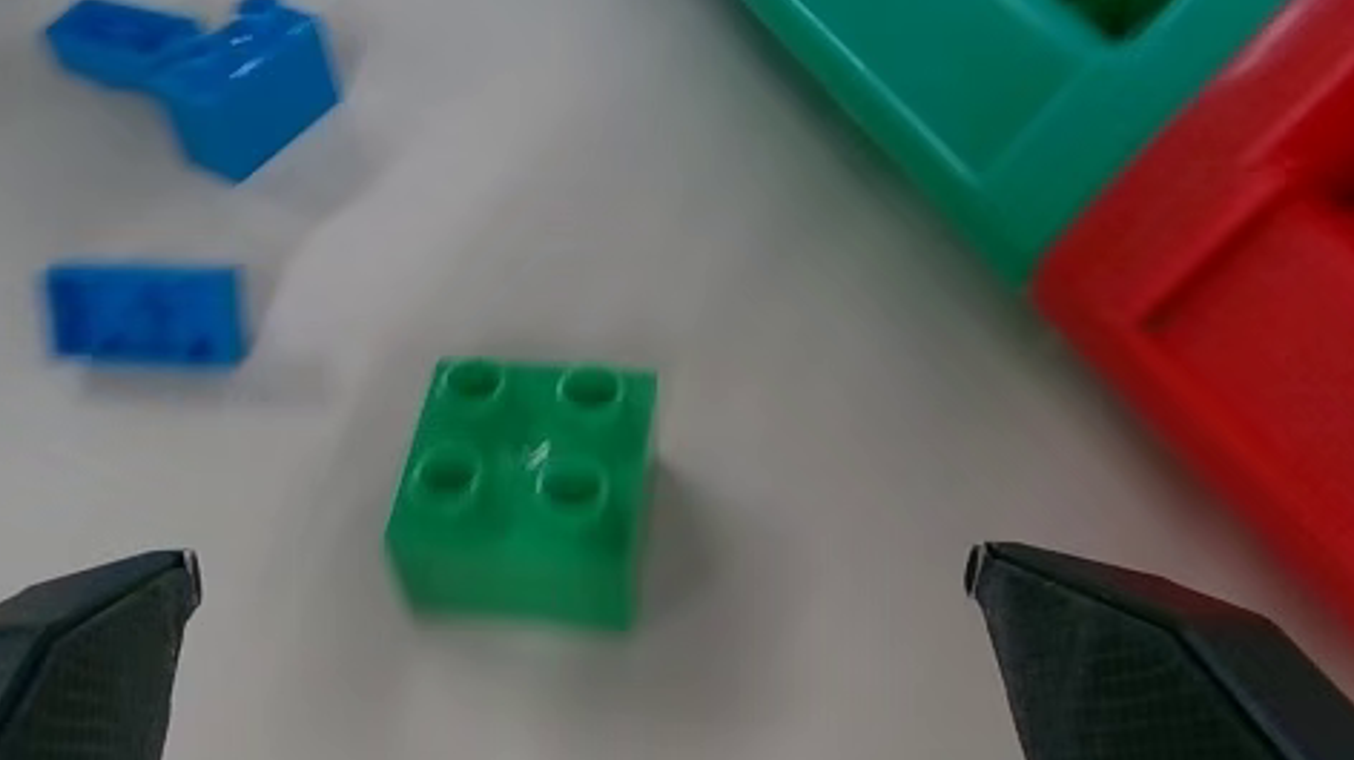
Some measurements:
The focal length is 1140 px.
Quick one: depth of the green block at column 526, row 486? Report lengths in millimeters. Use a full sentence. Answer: The estimated depth of the green block at column 526, row 486 from the camera is 140 mm.
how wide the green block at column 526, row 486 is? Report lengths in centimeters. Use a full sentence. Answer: The green block at column 526, row 486 is approximately 3.0 cm in width.
